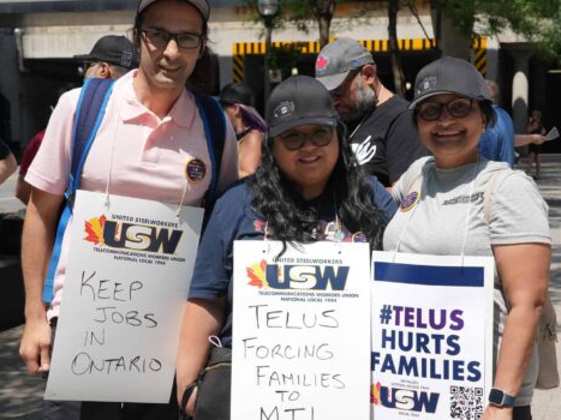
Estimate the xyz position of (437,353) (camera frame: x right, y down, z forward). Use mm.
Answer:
(429, 392, 2910)

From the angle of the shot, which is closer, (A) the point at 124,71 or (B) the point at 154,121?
(B) the point at 154,121

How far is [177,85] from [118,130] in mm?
228

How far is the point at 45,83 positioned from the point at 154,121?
40062 mm

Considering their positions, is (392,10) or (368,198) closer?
(368,198)

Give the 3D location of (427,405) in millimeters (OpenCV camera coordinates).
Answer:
(402, 536, 2927)

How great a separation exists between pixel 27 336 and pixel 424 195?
132 centimetres

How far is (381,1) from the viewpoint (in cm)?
2974

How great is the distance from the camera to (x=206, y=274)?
3124 mm

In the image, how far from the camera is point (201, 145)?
340cm

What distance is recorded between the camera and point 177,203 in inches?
132

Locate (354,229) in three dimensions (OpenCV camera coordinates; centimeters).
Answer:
(22, 6, 311)

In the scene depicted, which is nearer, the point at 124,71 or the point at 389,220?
the point at 389,220

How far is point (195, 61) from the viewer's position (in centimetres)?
335

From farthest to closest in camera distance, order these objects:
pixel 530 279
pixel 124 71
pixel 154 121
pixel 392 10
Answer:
pixel 392 10
pixel 124 71
pixel 154 121
pixel 530 279

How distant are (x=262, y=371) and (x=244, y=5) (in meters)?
31.4

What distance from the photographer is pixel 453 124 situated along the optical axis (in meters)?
3.01

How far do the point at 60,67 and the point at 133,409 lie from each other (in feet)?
136

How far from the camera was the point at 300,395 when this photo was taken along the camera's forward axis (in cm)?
303

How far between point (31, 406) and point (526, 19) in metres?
17.0

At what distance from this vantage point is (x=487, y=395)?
286 cm

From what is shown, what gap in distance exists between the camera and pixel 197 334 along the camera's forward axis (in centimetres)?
315

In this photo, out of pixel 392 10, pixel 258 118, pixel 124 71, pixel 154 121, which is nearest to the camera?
pixel 154 121
